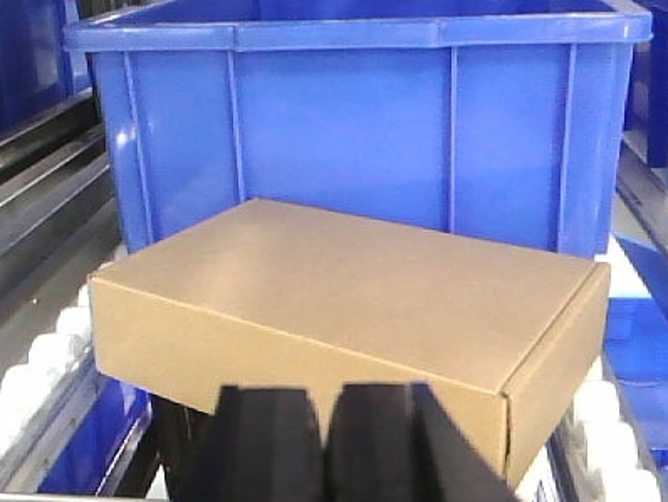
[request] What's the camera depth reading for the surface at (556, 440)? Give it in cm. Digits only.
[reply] 41.8
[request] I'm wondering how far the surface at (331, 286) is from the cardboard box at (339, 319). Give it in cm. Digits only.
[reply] 3.4
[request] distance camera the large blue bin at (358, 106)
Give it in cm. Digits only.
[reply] 49.3
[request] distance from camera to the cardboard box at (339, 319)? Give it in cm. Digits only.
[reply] 38.3
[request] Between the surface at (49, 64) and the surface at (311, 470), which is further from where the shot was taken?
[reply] surface at (49, 64)
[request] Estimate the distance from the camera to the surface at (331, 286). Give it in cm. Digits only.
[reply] 41.4
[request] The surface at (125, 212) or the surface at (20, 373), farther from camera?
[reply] surface at (125, 212)
